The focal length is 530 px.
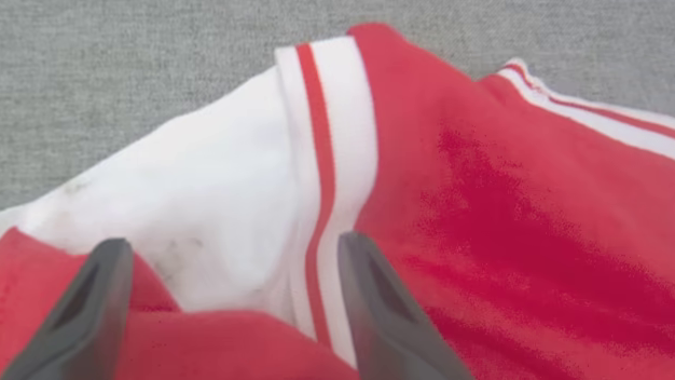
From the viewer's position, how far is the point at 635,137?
0.180 m

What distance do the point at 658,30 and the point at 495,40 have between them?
0.062 m

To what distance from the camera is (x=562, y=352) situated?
141 millimetres

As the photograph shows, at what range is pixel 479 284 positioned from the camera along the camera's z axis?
0.478 ft

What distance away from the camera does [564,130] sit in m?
0.169

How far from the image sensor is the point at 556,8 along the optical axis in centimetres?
19.4

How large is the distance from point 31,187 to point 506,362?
0.138m

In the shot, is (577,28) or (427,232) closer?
(427,232)

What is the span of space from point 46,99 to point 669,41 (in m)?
0.208

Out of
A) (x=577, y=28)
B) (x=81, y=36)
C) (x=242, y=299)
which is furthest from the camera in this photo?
(x=577, y=28)

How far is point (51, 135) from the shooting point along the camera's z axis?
14.4 cm

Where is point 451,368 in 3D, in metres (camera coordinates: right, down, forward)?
(0.016, 0.025, 0.076)

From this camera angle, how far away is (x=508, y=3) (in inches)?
7.51

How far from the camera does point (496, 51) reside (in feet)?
0.599

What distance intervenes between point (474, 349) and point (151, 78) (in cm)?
12.0

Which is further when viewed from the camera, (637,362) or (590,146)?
(590,146)

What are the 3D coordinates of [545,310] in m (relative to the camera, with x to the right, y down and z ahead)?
(0.052, 0.031, 0.141)
